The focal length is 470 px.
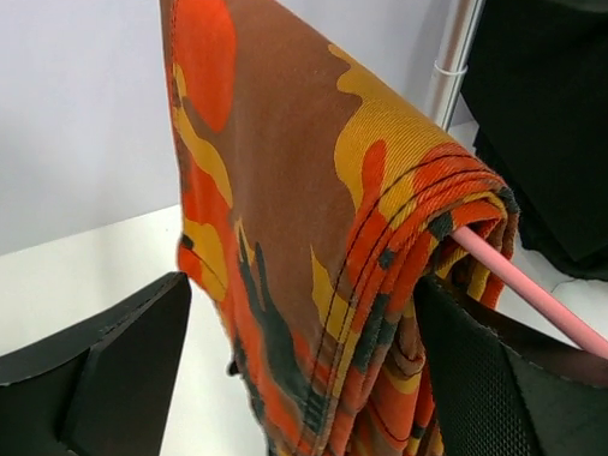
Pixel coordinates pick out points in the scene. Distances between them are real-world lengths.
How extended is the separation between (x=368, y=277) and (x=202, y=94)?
11.2 centimetres

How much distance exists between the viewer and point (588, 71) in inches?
15.32

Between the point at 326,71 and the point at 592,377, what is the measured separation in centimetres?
10.8

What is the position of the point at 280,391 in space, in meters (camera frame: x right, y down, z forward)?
(-0.009, 0.062, 0.178)

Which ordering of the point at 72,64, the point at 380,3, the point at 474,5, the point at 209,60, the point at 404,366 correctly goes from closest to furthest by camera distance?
the point at 404,366 → the point at 209,60 → the point at 474,5 → the point at 72,64 → the point at 380,3

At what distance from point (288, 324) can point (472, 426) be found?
2.82 inches

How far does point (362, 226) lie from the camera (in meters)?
0.12

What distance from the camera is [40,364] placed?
0.250 feet

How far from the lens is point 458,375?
10.9 cm

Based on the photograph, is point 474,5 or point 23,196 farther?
point 23,196

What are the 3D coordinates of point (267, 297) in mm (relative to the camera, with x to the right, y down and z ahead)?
(-13, 25, 170)

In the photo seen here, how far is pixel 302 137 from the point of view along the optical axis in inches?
5.41

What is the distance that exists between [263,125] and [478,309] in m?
0.09

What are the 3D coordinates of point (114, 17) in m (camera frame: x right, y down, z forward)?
(-0.172, -0.192, 0.418)

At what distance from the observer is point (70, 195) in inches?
21.52

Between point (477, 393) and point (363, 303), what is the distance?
36 millimetres

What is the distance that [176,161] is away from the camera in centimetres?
56.0

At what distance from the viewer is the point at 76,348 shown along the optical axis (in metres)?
0.09

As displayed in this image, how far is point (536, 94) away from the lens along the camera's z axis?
44.4 cm

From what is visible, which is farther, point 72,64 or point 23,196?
point 23,196

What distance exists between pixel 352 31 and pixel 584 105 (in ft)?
0.80

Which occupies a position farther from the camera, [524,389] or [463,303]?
[463,303]

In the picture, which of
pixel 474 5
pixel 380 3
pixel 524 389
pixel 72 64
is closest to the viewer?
pixel 524 389
